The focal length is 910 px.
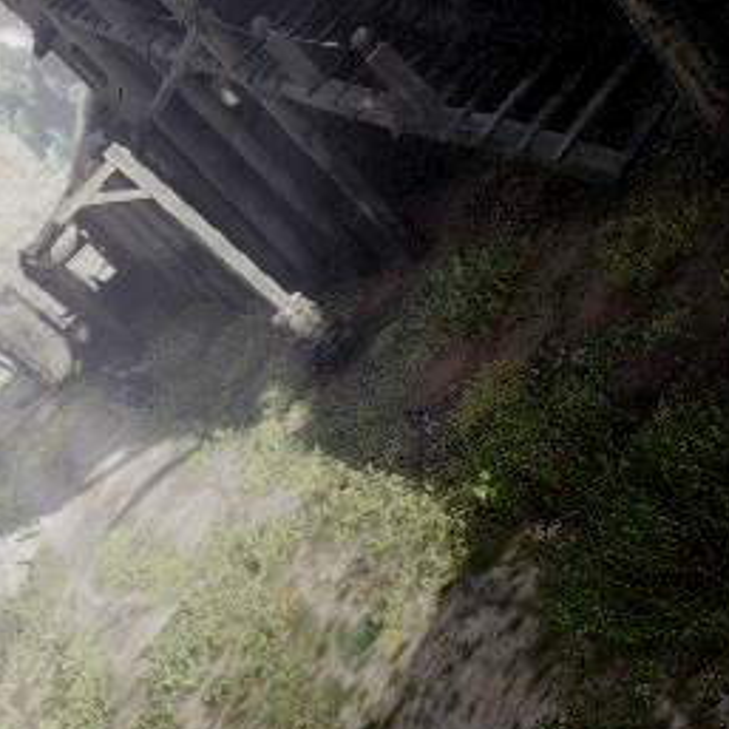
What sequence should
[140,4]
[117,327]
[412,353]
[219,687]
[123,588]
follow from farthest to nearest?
[117,327], [140,4], [123,588], [412,353], [219,687]

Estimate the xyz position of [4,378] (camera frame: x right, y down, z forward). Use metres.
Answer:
(-22.05, 0.75, 56.85)

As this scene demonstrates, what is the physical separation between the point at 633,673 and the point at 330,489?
610 centimetres

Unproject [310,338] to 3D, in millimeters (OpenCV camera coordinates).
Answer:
(-846, -429, 14486)

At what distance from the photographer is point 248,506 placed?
41.6 ft

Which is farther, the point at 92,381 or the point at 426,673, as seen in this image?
the point at 92,381

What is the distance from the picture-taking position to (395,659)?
701 cm

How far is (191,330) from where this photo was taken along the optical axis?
28.4m

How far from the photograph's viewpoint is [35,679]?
15.7m

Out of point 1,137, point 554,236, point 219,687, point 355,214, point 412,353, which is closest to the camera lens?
point 219,687

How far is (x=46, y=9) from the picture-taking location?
17.6 m

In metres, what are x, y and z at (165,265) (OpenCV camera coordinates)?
(-6.05, -3.08, 27.92)

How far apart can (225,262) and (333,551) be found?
6.29m

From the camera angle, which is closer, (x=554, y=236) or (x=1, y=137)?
(x=554, y=236)

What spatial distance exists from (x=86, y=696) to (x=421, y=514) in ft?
22.0

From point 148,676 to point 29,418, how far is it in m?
32.0

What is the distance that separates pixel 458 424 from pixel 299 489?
117 inches

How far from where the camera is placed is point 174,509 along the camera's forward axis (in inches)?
622

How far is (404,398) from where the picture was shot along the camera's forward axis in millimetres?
11232

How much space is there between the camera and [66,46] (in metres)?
19.0

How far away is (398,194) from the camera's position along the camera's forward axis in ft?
62.1

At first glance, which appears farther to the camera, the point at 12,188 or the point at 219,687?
the point at 12,188

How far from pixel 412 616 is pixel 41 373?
1494 inches
